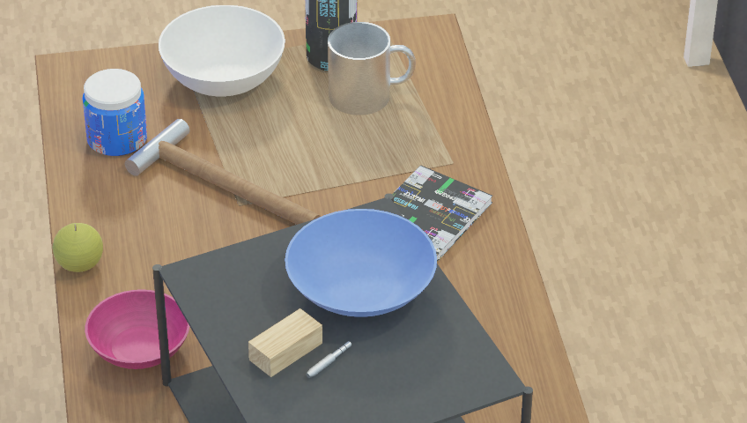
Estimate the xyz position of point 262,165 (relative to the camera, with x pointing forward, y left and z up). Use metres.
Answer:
(3.098, 0.155, 0.064)

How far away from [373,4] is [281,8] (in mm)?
198

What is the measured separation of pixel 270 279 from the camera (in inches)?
103.81

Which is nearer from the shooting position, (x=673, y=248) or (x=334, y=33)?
(x=334, y=33)

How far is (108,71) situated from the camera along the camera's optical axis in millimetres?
3099

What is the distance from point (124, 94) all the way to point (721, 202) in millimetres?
1603

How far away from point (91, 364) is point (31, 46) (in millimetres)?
1963

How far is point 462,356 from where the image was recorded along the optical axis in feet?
8.34

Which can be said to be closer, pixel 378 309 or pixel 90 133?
pixel 378 309

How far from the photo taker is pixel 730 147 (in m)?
4.42

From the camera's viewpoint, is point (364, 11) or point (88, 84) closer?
point (88, 84)

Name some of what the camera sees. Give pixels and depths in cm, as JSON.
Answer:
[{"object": "bowl", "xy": [222, 48], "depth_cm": 327.9}]

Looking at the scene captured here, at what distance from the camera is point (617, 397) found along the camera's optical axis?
3.90 m

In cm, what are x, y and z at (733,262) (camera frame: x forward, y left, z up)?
(416.6, -67.4, -9.5)

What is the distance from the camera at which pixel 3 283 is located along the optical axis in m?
4.12

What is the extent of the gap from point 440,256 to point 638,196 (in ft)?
4.65

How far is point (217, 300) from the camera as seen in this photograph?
260.9 cm

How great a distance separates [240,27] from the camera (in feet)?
10.75
